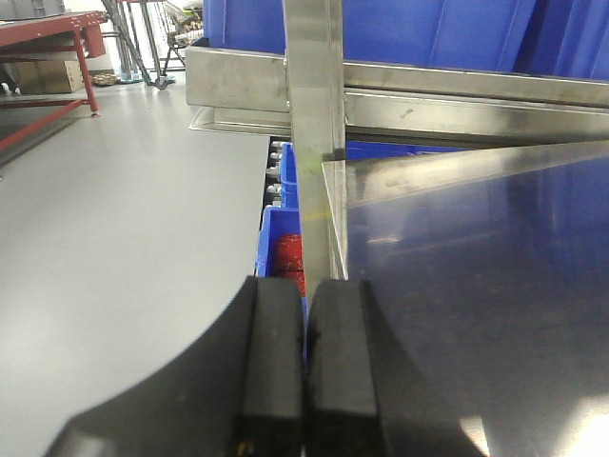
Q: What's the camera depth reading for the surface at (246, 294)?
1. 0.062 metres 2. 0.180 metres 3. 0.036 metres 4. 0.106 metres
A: 4
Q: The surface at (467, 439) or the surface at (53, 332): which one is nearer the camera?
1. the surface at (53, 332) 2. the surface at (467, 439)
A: 2
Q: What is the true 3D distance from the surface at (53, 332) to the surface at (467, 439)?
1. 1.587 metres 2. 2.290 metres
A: 1
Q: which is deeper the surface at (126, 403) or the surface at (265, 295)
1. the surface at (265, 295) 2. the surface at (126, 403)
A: 1
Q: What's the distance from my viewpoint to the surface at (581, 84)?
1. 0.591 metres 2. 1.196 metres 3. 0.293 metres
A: 1
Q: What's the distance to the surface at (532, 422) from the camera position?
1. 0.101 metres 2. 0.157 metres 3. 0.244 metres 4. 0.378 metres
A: 3
